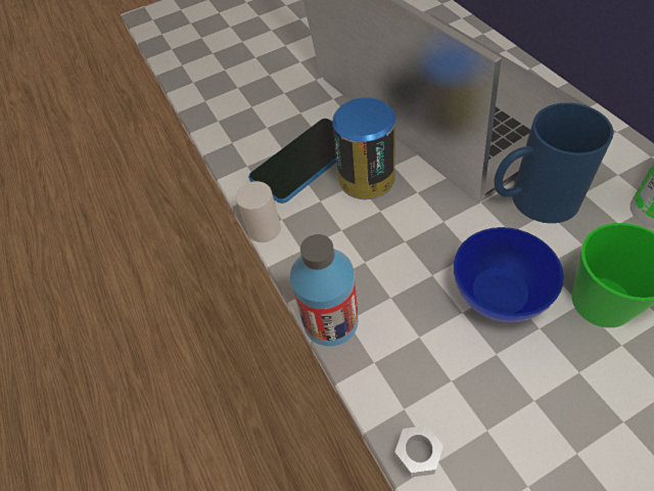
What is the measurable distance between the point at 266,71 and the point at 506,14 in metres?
0.56

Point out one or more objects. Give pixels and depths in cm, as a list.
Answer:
- bowl [508,274]: 58.6 cm
- can [365,147]: 59.5 cm
- bottle [325,292]: 47.8 cm
- cylinder [259,211]: 60.1 cm

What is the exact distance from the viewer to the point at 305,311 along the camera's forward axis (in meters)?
0.51

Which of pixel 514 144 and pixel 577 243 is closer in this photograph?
pixel 577 243

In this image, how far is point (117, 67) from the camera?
8.087 ft

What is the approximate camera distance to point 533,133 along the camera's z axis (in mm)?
559

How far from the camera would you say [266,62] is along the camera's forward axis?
86.6 centimetres

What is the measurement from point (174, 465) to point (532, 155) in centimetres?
123.1

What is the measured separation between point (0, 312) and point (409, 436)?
169.1 centimetres

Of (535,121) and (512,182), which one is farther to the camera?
(512,182)

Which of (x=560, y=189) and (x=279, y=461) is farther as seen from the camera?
(x=279, y=461)

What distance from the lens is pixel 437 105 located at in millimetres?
593

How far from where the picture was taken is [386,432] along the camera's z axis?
0.50 m

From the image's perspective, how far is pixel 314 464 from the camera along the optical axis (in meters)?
1.35

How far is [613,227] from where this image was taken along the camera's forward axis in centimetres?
52.1

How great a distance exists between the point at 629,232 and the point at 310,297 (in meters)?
0.33

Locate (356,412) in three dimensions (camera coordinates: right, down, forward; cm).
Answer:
(2.9, 16.6, 51.7)

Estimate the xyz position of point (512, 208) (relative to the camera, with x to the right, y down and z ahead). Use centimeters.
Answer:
(23.0, -4.6, 64.5)
